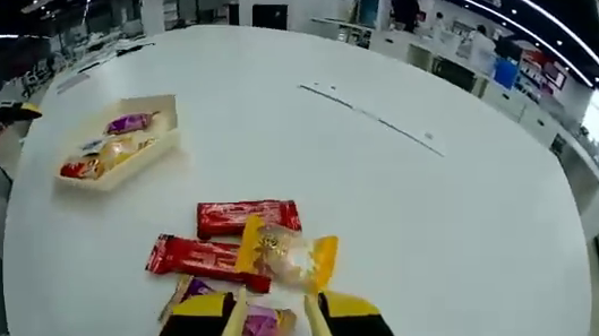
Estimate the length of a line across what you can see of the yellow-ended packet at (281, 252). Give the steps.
Real span ~ 6.9 cm
Edge pixels: (242, 242), (334, 266)
Apparent span = sqrt((334 - 242)**2 + (266 - 242)**2) = 95 px
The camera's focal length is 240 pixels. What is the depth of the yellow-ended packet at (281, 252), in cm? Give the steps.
Distance = focal length * real span / apparent span = 240 * 6.9 / 95 = 17.4 cm
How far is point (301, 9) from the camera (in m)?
2.260
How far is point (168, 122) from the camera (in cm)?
30.5
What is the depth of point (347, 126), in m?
0.326
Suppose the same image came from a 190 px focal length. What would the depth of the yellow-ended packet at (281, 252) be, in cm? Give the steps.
Distance = focal length * real span / apparent span = 190 * 6.9 / 95 = 13.8 cm
